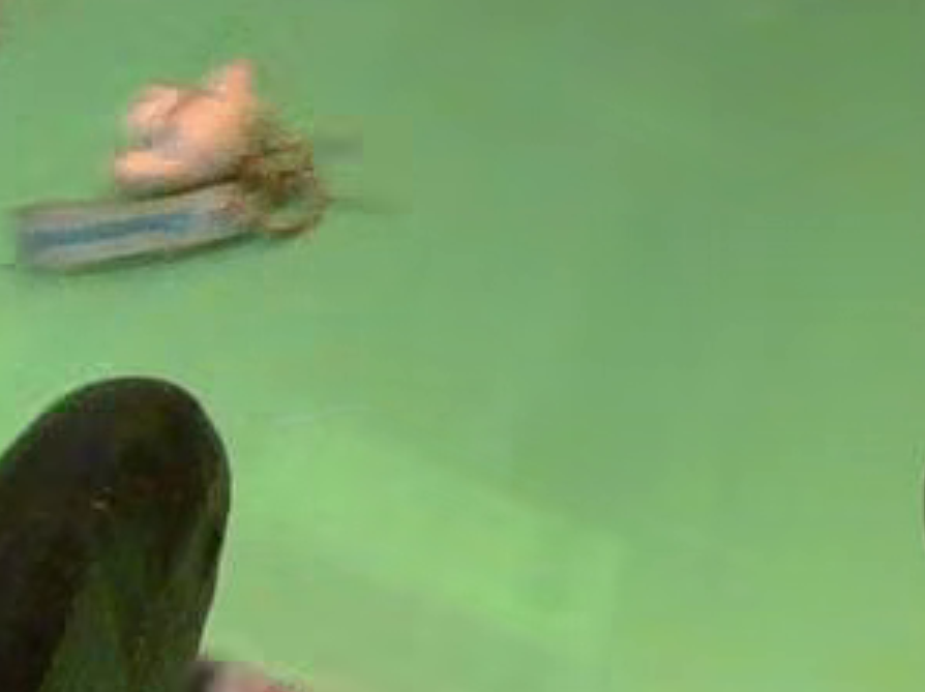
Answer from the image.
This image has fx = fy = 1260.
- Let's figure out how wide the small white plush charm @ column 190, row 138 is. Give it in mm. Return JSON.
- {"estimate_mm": 40}
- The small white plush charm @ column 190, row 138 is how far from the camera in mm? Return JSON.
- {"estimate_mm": 369}
